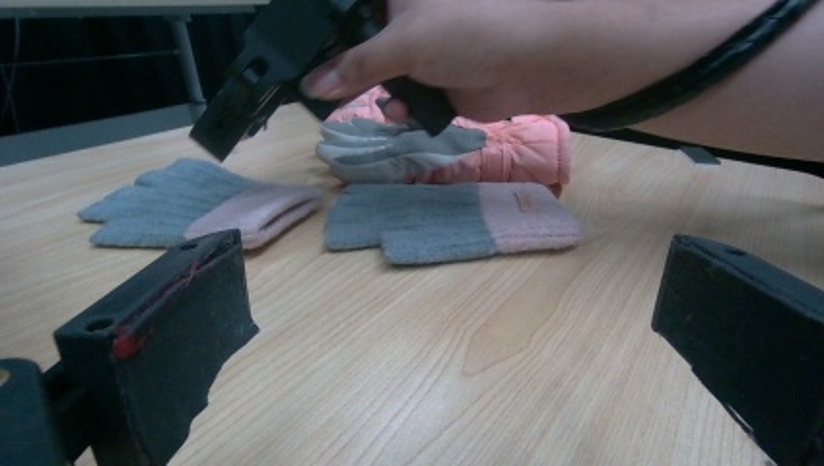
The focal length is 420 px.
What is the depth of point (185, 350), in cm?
7.0
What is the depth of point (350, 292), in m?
0.221
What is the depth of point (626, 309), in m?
0.207
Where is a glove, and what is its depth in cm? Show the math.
Position in the image: (187, 200)
Endpoints: (96, 202), (317, 205)
Apparent span = √((317 - 96)² + (205 - 202)²) = 221 px
True span ≈ 16.3 cm
Distance from the camera = focal length · true span / apparent span = 420 · 16.3 / 221 = 31.0 cm
